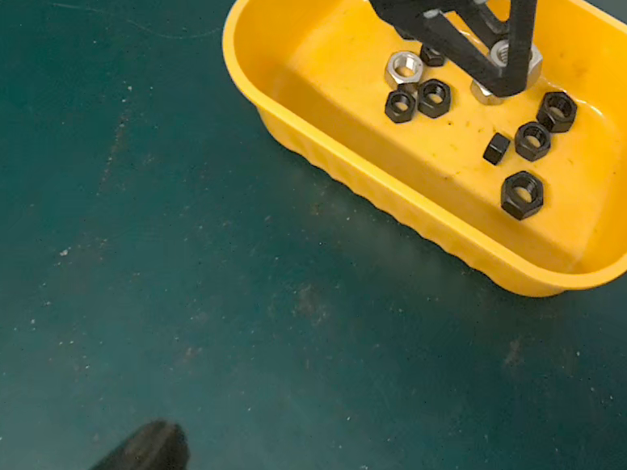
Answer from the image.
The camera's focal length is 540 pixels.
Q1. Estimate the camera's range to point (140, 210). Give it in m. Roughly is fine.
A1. Approximately 0.34 m.

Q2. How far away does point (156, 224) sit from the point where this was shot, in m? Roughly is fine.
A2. That's 0.33 m.

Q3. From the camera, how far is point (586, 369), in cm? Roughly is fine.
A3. About 29 cm.

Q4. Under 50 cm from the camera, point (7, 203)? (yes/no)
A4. Yes

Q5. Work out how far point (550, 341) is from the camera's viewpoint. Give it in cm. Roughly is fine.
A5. Depth: 30 cm.

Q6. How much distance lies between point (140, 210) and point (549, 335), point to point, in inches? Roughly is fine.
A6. Somewhere around 9 in.

